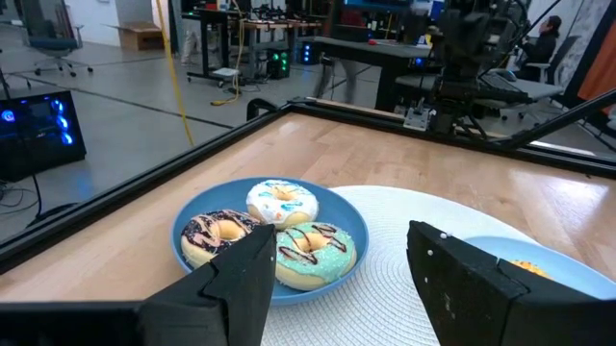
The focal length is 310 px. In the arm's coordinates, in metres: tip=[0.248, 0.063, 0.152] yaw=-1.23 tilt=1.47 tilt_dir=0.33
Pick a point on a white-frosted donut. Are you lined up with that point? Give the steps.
White-frosted donut: pixel (281, 203)
Where the gripper would land if lowered straight down: below the picture
Gap right in the picture ~ -0.030 m
Gap up in the picture ~ 0.209 m
Picture right, in the arm's axes = (cos(yaw), sin(yaw)) = (cos(-1.23), sin(-1.23)) = (0.334, -0.942)
Picture up, in the arm's axes = (-sin(yaw), cos(yaw)) = (0.942, 0.334)
Move = gap right * picture right + gap up * picture up = -0.030 * (0.334, -0.942) + 0.209 * (0.942, 0.334) = (0.187, 0.098) m
New position = tip + move = (0.248, 0.063) + (0.187, 0.098) = (0.435, 0.161) m
Distance to move = sqrt(0.187**2 + 0.098**2) = 0.211 m
Lined up (within 0.02 m)? 0.211 >= 0.02, so no
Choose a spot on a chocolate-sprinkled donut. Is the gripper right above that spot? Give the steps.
Chocolate-sprinkled donut: pixel (219, 234)
Where the gripper would land if lowered straight down: below the picture
Gap right in the picture ~ -0.085 m
Gap up in the picture ~ 0.158 m
Picture right, in the arm's axes = (cos(yaw), sin(yaw)) = (cos(-1.23), sin(-1.23)) = (0.334, -0.942)
Picture up, in the arm's axes = (-sin(yaw), cos(yaw)) = (0.942, 0.334)
Move = gap right * picture right + gap up * picture up = -0.085 * (0.334, -0.942) + 0.158 * (0.942, 0.334) = (0.120, 0.133) m
New position = tip + move = (0.248, 0.063) + (0.120, 0.133) = (0.368, 0.196) m
Distance to move = sqrt(0.120**2 + 0.133**2) = 0.179 m
Lined up (within 0.02 m)? 0.179 >= 0.02, so no
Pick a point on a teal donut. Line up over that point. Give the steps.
Teal donut: pixel (313, 251)
Where the gripper would land if lowered straight down: below the picture
Gap right in the picture ~ 0.006 m
Gap up in the picture ~ 0.140 m
Picture right, in the arm's axes = (cos(yaw), sin(yaw)) = (cos(-1.23), sin(-1.23)) = (0.334, -0.942)
Picture up, in the arm's axes = (-sin(yaw), cos(yaw)) = (0.942, 0.334)
Move = gap right * picture right + gap up * picture up = 0.006 * (0.334, -0.942) + 0.140 * (0.942, 0.334) = (0.134, 0.041) m
New position = tip + move = (0.248, 0.063) + (0.134, 0.041) = (0.382, 0.104) m
Distance to move = sqrt(0.134**2 + 0.041**2) = 0.140 m
Already lined up (within 0.02 m)? 0.140 >= 0.02, so no
